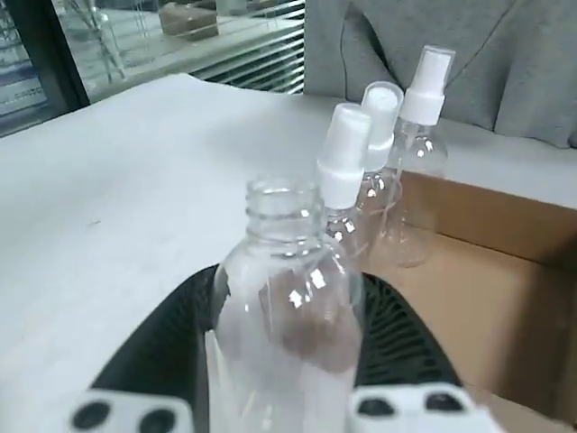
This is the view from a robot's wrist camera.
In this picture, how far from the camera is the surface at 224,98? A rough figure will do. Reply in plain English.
The distance between the lens and the surface at 224,98 is 58 centimetres.

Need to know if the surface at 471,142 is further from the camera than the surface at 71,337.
yes

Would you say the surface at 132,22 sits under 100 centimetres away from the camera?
yes

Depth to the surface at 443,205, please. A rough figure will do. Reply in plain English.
From the lens, the surface at 443,205 is about 32 centimetres away.

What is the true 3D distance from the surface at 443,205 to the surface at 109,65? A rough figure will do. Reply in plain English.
The distance of the surface at 443,205 from the surface at 109,65 is about 62 centimetres.

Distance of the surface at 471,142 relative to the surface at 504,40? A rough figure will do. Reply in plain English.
Going straight from the surface at 504,40 to the surface at 471,142 covers 13 centimetres.

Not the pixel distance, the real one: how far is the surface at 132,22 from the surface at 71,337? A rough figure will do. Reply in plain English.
The Euclidean distance from the surface at 132,22 to the surface at 71,337 measures 62 centimetres.

